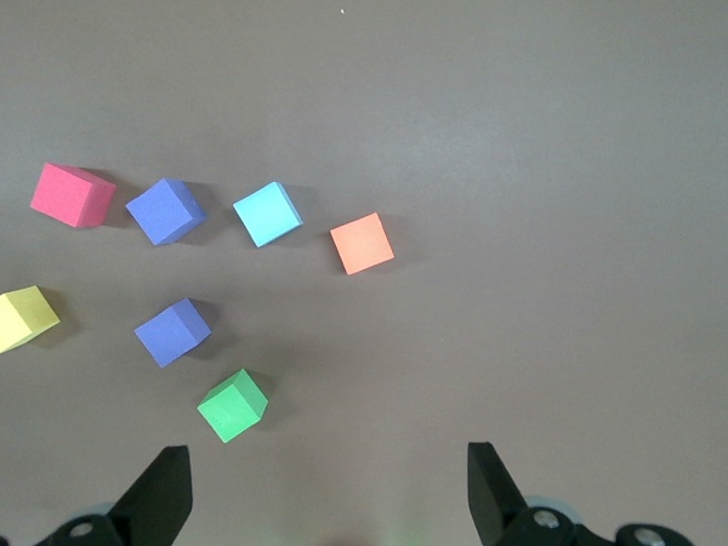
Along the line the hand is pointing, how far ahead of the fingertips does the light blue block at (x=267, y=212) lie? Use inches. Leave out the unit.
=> 16.8
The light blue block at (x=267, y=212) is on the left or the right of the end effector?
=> left
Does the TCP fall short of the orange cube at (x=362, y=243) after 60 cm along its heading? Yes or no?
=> No.
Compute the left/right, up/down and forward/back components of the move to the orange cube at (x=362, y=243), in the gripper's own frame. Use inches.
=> 0.7 right, 2.3 up, 16.8 forward
